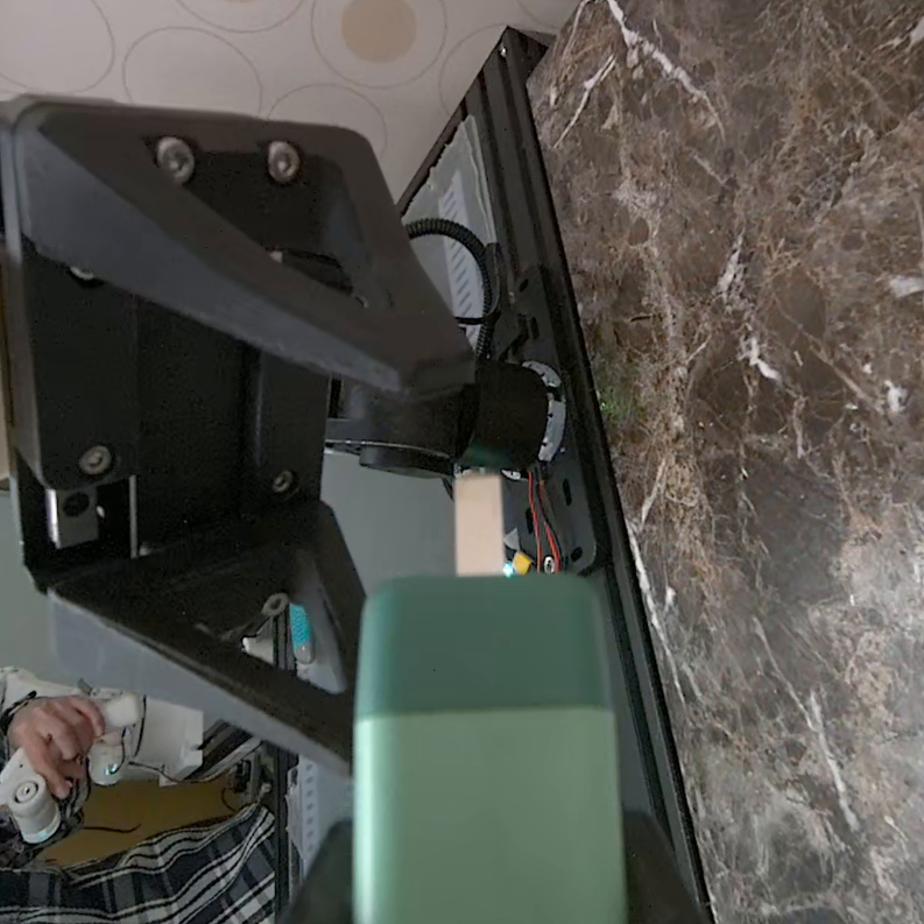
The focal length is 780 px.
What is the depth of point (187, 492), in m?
0.183
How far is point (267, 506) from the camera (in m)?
0.197
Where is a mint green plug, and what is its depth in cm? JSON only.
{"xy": [489, 863], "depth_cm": 7.4}
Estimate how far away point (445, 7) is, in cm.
59.6
